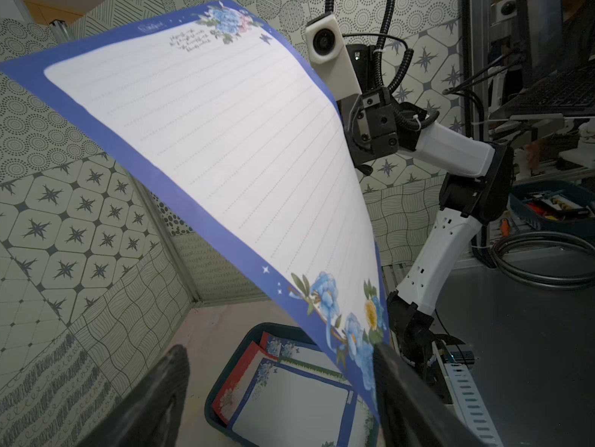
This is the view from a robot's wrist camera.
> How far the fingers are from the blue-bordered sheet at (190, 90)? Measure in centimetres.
About 11.7 cm.
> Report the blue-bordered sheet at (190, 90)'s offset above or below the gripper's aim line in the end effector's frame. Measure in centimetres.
Up by 8.2 cm.
